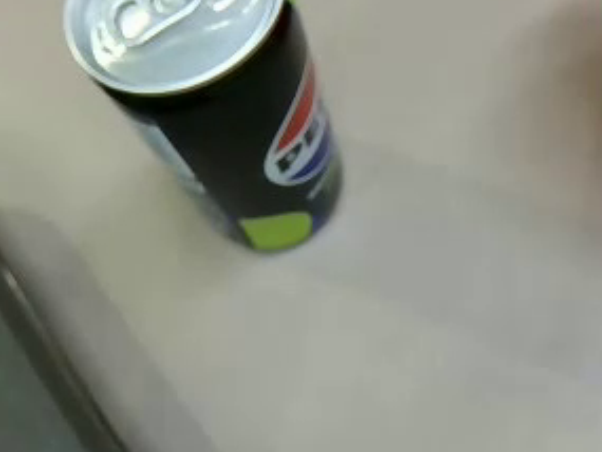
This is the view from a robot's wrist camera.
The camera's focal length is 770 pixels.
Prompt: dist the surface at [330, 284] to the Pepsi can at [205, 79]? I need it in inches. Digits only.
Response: 4.3

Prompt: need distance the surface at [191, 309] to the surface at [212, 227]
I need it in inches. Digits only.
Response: 1.1

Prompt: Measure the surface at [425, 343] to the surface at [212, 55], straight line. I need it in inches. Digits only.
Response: 5.0

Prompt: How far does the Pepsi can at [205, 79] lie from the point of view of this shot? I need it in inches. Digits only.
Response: 6.5

